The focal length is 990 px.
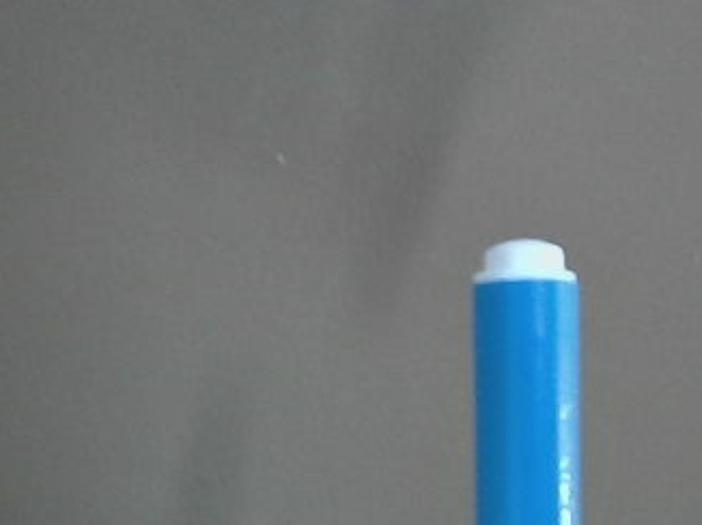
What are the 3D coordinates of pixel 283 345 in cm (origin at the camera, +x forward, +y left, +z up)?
(29.5, 2.0, -2.5)

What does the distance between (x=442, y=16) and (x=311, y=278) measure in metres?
0.085

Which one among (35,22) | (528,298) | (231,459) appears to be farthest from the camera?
(231,459)

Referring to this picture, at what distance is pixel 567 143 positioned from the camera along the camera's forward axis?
0.992 feet

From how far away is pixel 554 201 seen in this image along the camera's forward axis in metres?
0.304

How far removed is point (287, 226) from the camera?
29.1 cm

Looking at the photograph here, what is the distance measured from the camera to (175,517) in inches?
11.68

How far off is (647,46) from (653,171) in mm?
38

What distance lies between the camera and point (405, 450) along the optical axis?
0.306 meters

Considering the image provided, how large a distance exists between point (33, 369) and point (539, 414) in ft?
0.605

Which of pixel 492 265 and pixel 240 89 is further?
pixel 240 89

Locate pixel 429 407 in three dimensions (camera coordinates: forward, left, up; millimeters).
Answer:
(306, -24, -45)

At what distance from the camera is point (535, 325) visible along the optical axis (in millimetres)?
142

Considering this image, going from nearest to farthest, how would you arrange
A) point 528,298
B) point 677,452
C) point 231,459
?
point 528,298, point 231,459, point 677,452

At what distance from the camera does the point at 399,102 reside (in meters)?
0.292

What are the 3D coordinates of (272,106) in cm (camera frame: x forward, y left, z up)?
(28.6, 2.2, 4.4)

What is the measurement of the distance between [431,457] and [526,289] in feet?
0.574

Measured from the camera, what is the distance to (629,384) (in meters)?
0.316

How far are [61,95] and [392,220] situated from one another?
9.7 cm

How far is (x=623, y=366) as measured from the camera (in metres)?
0.315

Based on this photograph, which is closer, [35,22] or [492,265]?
[492,265]
